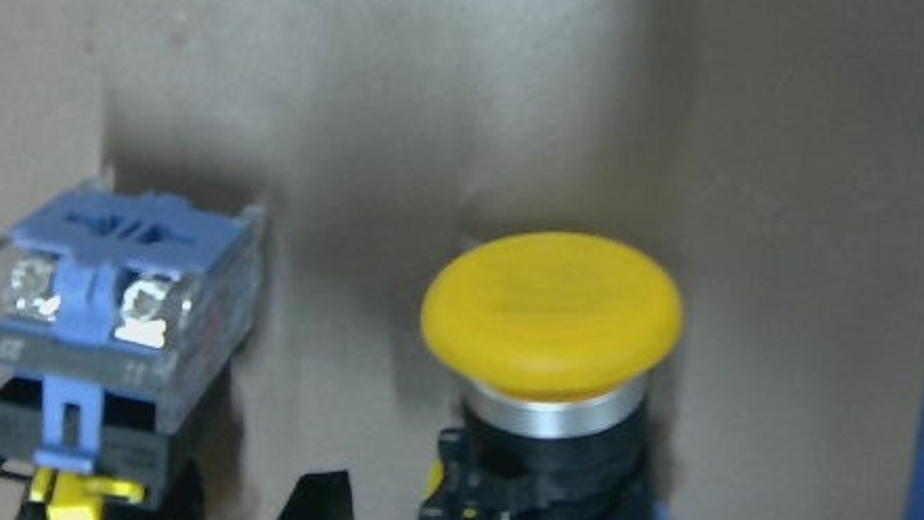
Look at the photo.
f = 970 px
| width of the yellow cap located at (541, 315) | 3.9 centimetres. |
